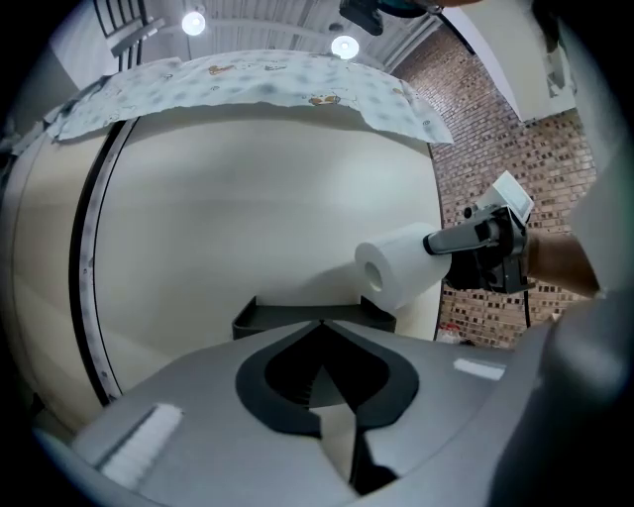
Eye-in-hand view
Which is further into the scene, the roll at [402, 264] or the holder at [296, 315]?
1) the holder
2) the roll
1
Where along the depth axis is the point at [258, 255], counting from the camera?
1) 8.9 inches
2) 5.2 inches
1
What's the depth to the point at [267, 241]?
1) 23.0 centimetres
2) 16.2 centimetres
1
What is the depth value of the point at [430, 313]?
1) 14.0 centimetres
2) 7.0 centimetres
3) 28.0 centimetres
3
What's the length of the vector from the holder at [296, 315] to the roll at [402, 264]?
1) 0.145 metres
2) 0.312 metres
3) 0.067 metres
1
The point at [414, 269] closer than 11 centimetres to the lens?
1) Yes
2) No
2
